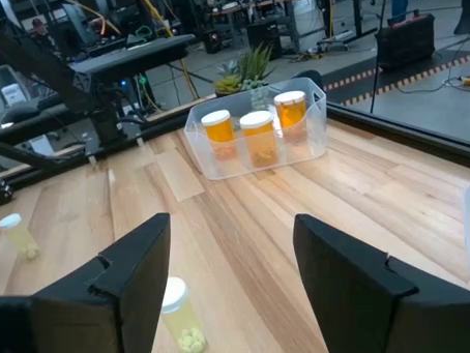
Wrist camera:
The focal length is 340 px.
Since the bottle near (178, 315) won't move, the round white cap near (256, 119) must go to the left in the image to meet it.
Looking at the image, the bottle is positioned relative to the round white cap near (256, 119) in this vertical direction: down.
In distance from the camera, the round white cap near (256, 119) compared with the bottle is farther.
